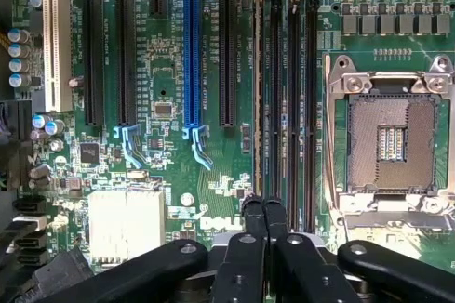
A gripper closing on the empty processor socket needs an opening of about 48 mm.
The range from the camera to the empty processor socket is 214 mm.
